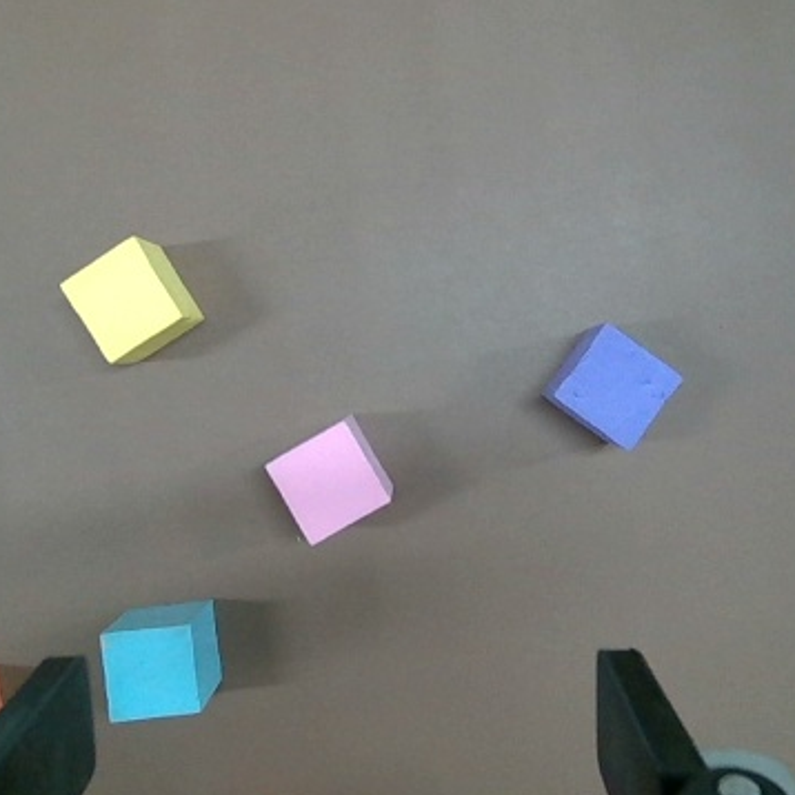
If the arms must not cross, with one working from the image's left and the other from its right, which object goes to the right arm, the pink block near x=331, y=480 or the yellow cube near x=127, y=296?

The pink block

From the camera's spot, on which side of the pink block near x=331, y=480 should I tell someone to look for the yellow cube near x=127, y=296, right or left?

Left

